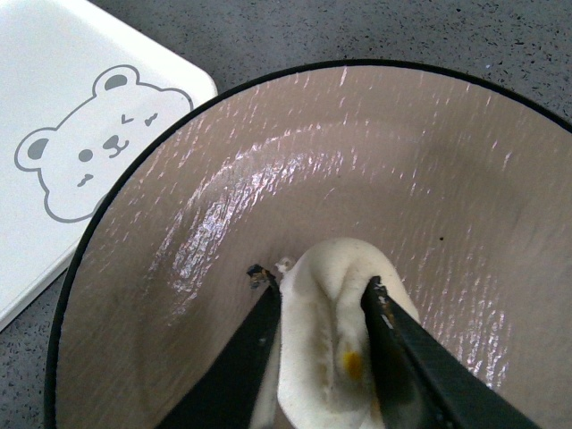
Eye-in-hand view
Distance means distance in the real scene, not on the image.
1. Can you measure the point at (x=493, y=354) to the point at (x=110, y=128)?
10.3in
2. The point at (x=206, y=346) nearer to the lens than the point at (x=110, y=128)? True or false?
true
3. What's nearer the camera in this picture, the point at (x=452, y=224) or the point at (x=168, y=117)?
the point at (x=452, y=224)
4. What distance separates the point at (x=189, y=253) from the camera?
6.5in
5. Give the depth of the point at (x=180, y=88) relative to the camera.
10.2in
